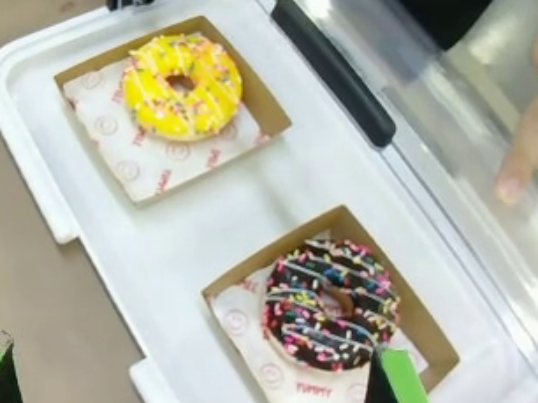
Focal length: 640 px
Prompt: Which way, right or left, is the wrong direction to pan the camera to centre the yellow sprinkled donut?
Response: Right.

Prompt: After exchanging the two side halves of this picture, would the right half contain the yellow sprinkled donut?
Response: Yes.

